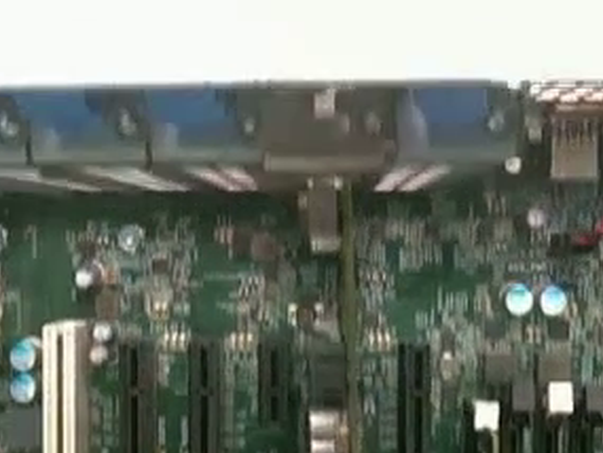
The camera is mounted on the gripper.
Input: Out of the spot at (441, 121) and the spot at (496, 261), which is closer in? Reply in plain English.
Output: Closer: the spot at (441, 121)
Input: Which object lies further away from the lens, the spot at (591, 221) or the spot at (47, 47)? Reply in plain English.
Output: The farther one is the spot at (591, 221).
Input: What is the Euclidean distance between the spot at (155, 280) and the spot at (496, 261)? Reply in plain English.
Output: It comes to 10.1 cm.
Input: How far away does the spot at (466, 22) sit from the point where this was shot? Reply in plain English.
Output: 9.7 cm.
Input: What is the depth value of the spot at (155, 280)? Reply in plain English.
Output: About 24.9 cm from the camera.
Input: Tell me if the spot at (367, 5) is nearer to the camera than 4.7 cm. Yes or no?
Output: no
